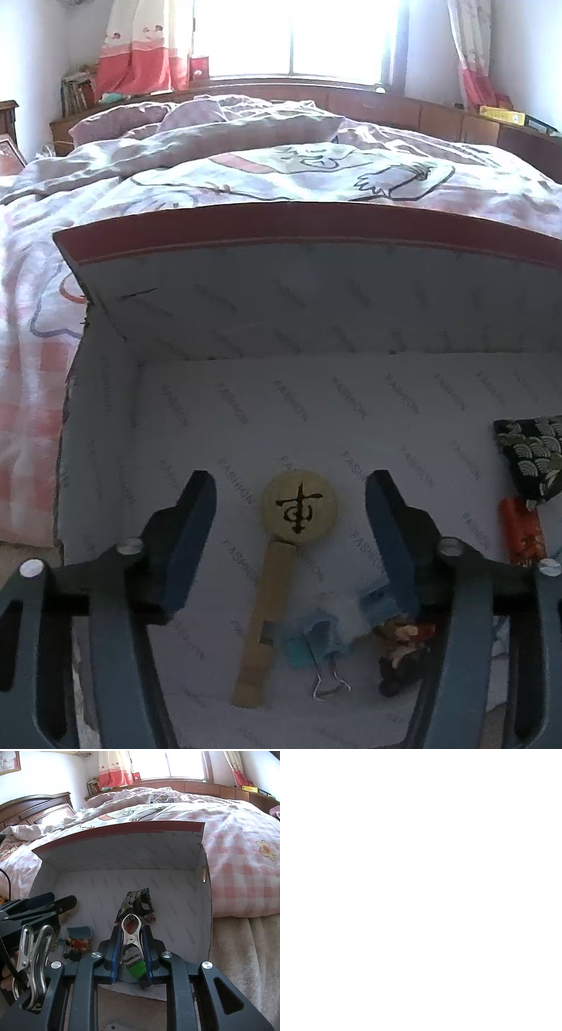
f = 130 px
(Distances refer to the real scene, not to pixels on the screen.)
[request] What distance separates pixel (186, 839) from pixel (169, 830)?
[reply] approximately 2.2 centimeters
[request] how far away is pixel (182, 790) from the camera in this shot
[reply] approximately 158.1 centimeters
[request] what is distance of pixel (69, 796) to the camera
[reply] approximately 138.2 centimeters
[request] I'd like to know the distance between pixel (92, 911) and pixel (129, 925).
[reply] approximately 9.2 centimeters
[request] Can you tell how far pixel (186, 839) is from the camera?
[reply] approximately 13.1 centimeters
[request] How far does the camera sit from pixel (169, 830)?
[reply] approximately 12.4 centimeters
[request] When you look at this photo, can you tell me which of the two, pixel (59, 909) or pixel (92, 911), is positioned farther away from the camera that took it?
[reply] pixel (92, 911)
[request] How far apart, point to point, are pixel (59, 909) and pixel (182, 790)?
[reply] approximately 230.5 centimeters
